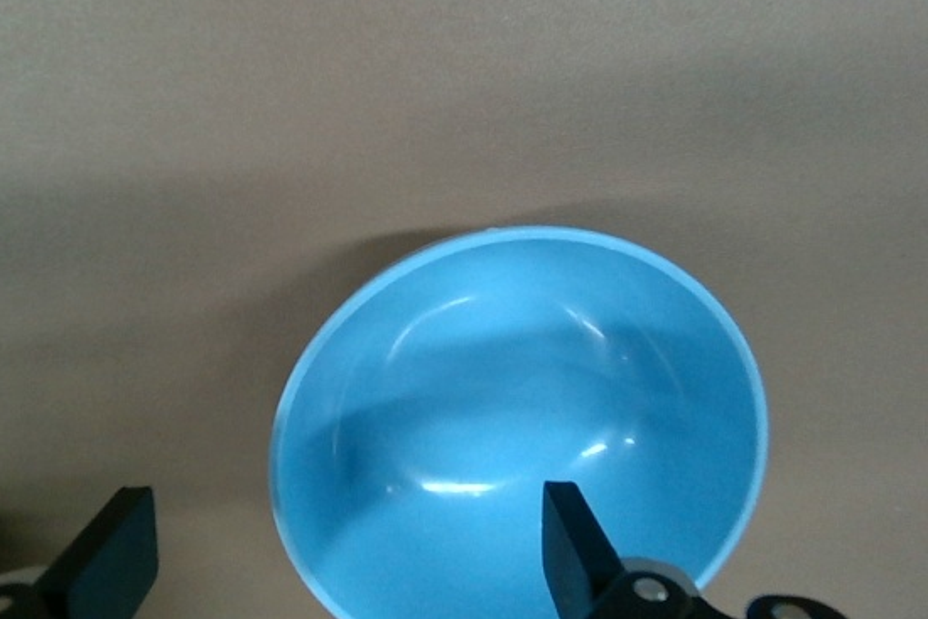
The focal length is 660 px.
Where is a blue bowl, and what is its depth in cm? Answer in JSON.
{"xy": [513, 360], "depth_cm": 21.3}
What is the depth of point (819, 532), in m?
0.251
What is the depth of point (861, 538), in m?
0.252
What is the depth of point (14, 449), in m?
0.223
